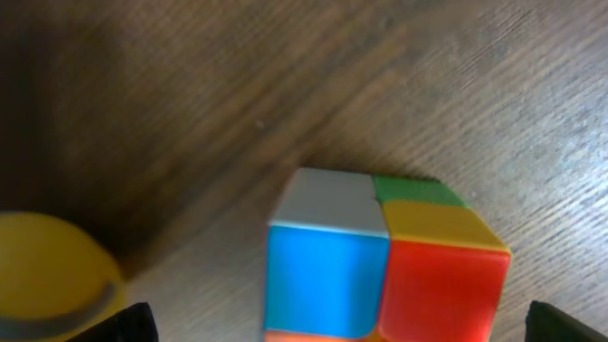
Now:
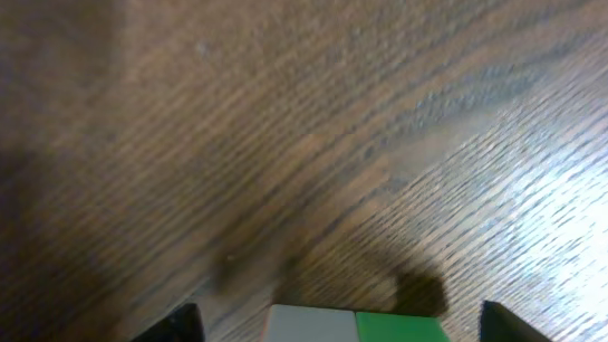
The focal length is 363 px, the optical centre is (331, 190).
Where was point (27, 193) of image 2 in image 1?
[80, 65]
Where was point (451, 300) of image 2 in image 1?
[461, 167]
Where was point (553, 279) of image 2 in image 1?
[560, 150]
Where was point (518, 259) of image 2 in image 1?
[527, 130]
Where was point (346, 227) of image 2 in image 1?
[366, 96]
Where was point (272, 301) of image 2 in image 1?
[299, 164]
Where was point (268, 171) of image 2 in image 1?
[294, 41]
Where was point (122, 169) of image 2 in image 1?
[162, 41]
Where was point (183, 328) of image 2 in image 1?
on the gripper
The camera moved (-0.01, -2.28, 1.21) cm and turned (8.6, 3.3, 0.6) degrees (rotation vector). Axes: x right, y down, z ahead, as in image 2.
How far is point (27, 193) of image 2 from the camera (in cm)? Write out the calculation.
Match in image 1: (80, 65)
Lens distortion: small
Without the rotation = (80, 65) rotated by (-8.6, -3.3, -0.6) degrees = (58, 122)
Disparity in y = 122 - 193 = -71 px
Pixels from centre = 122 - 190 = -68 px
Depth = (focal length × move down - pixels from centre × move ahead) / disparity = (363 × (-2.28) - (-68) × 1.21) / (-71) = (-827.64 - (-82.28)) / (-71) = -745.36 / (-71) = 10.5 cm
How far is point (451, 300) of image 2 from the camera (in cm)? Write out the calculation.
Match in image 1: (461, 167)
Lens distortion: small
Without the rotation = (461, 167) rotated by (-8.6, -3.3, -0.6) degrees = (438, 220)
Disparity in y = 220 - 300 = -80 px
Pixels from centre = 220 - 190 = 30 px
Depth = (focal length × move down - pixels from centre × move ahead) / disparity = (363 × (-2.28) - 30 × 1.21) / (-80) = (-827.64 - 36.3) / (-80) = -863.94 / (-80) = 10.8 cm
